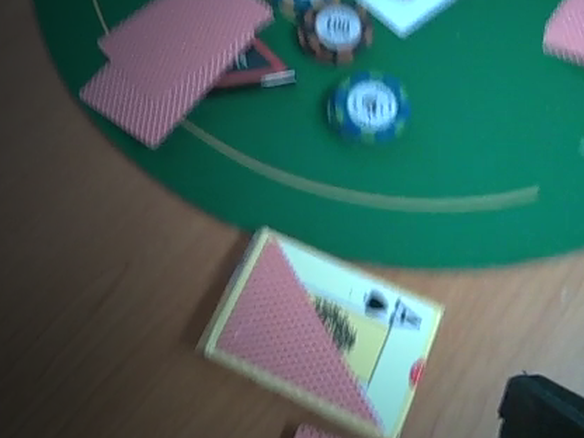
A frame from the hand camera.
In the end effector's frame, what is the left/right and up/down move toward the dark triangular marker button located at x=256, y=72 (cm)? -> Right by 0.5 cm and up by 1.5 cm.
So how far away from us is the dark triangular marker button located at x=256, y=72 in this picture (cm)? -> ~30.7 cm.
